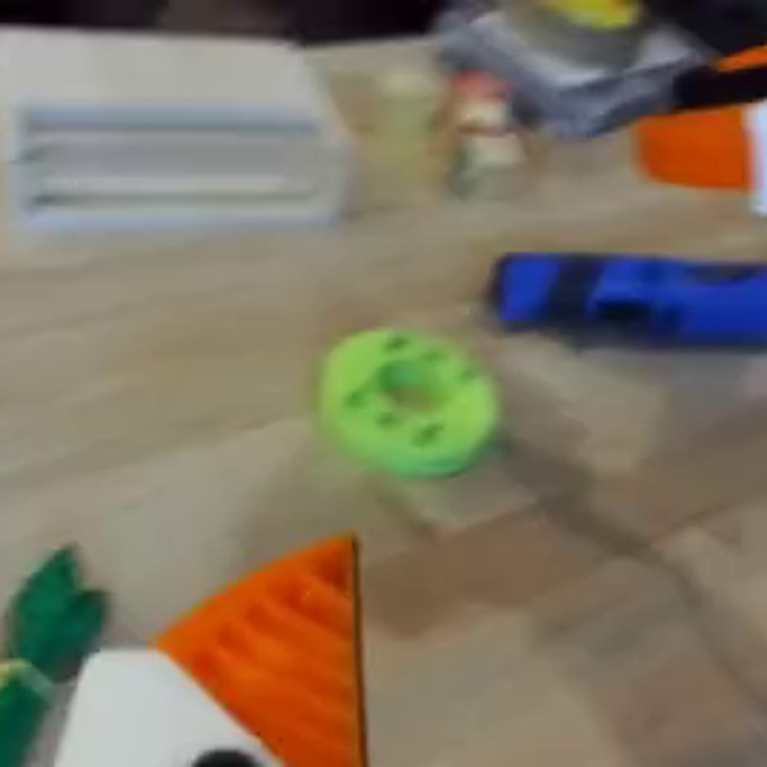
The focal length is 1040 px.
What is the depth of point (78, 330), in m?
0.52
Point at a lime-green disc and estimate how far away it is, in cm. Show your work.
Location: (410, 404)
Opposite edges: (321, 403), (499, 403)
Apparent span = 499 - 321 = 178 px
True span: about 9.0 cm
Depth = focal length * true span / apparent span = 1040 * 9.0 / 178 = 52.6 cm
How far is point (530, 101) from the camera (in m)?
0.72
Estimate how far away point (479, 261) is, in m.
0.63
